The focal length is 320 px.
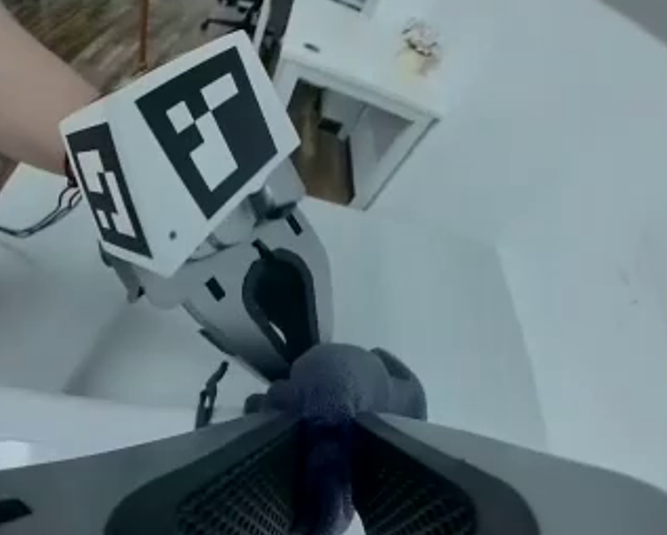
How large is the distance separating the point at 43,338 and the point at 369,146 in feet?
5.168

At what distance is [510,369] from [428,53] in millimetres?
1108

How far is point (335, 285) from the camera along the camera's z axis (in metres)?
0.488

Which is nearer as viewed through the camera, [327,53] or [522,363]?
[522,363]

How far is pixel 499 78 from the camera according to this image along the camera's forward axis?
30.50 inches

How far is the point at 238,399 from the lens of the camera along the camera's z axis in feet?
1.187

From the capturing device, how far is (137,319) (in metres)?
0.355

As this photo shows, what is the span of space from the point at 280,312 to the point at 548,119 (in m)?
0.768

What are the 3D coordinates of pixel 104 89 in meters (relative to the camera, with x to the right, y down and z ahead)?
(-1.268, -0.979, 1.373)

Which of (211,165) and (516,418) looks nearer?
(211,165)

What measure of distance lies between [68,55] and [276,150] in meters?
2.394

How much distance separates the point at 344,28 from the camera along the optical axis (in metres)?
1.087

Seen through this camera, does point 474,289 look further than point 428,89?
No

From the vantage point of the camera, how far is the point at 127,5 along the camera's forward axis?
1.839 meters

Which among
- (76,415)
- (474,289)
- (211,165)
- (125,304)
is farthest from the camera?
(474,289)

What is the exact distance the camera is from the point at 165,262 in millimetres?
106

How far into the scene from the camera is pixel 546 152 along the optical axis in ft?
2.032

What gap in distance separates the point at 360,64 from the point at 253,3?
59.47 inches

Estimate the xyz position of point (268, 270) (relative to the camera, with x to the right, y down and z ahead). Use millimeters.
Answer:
(-43, 2, 205)

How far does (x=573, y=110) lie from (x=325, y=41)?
2.685 feet

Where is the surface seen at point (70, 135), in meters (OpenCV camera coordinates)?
(-0.107, -0.053, 0.101)

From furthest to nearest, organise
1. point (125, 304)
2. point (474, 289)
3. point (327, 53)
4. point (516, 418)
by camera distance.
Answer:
point (327, 53)
point (474, 289)
point (516, 418)
point (125, 304)

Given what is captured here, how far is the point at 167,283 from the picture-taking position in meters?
0.138
